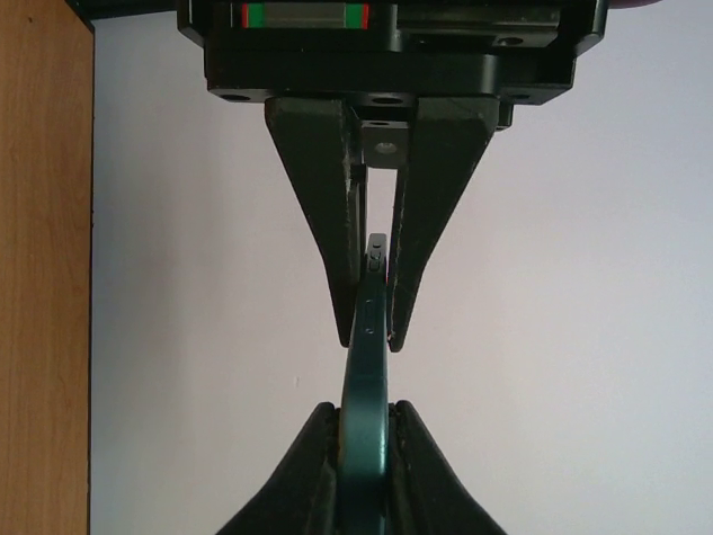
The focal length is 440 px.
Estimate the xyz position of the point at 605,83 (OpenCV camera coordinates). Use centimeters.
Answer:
(27.6, -20.4, 48.5)

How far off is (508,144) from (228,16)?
0.431 meters

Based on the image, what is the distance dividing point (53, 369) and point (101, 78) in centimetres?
34.7

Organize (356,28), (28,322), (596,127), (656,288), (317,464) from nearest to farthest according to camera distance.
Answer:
(317,464)
(356,28)
(28,322)
(656,288)
(596,127)

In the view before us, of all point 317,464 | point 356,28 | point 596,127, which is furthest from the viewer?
point 596,127

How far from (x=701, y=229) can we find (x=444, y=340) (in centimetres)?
28.7

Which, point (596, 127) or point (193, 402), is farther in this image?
point (596, 127)

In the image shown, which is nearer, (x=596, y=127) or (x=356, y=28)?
(x=356, y=28)

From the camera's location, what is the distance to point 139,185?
48.5 centimetres

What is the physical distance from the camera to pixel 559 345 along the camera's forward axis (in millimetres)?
435

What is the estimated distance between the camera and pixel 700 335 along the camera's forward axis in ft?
1.391

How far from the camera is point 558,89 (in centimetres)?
11.2

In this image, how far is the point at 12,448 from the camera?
31.4 cm

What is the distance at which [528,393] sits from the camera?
42.8cm

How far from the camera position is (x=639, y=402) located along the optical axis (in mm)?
415

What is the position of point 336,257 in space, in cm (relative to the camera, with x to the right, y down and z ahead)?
(-0.6, -0.3, 12.5)

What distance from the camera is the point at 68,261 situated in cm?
40.2

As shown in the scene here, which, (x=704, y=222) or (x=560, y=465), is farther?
(x=704, y=222)

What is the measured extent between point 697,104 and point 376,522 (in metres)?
0.590

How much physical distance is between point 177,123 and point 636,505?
0.606 meters

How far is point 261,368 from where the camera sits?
0.441 m

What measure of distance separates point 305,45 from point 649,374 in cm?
45.9

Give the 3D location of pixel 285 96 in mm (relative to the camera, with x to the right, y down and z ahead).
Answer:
(-17, -41, 105)
